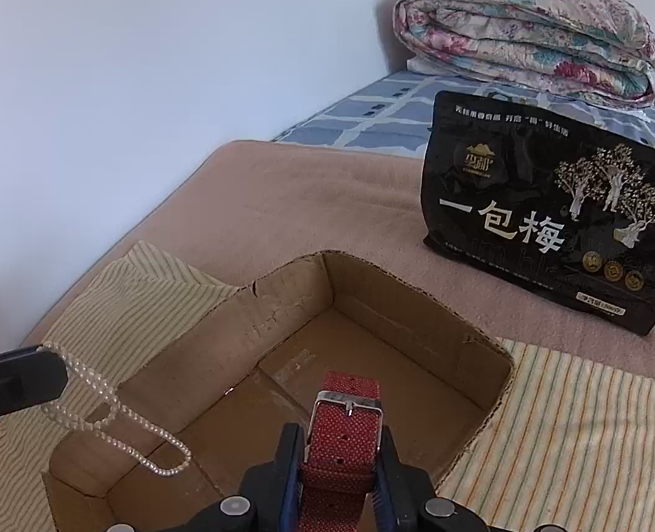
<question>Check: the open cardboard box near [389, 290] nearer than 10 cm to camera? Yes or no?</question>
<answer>no</answer>
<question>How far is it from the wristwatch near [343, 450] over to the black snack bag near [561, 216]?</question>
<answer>26.6 cm</answer>
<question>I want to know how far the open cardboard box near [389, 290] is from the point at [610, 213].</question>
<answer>18.9 cm</answer>
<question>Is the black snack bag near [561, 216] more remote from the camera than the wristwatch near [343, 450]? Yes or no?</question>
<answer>yes</answer>
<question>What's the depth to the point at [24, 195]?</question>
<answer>35.2 cm</answer>
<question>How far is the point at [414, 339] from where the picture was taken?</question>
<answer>24.7 cm</answer>
